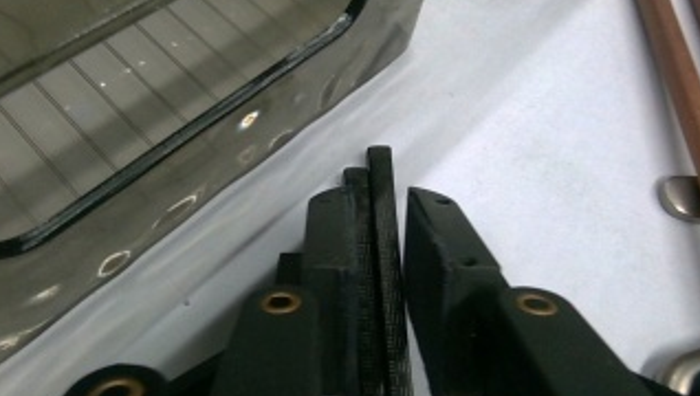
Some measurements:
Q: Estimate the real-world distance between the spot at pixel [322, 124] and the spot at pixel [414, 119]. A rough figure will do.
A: 3 centimetres.
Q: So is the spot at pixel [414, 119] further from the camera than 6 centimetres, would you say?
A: Yes.
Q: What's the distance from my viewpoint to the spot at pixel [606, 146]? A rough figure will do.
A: 14 centimetres.
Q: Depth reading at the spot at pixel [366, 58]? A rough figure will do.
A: 13 centimetres.
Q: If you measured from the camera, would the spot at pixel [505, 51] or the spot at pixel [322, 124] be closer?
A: The spot at pixel [322, 124].
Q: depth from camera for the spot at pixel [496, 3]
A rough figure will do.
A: 16 centimetres.
